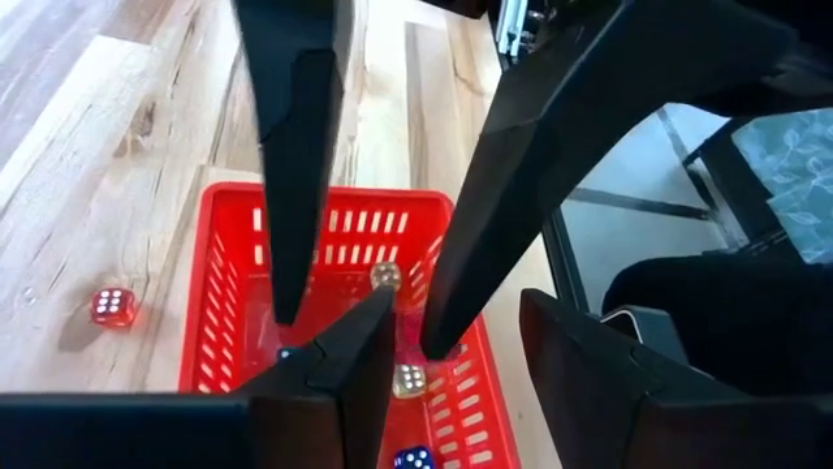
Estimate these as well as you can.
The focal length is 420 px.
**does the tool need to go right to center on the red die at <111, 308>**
No

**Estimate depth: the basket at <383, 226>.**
It's 8.6 inches away.

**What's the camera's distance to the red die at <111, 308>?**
Depth: 7.2 inches.

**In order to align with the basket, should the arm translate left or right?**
It's left for the basket.

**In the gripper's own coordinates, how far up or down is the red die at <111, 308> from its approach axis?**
The gripper should go 1.4 inches down.

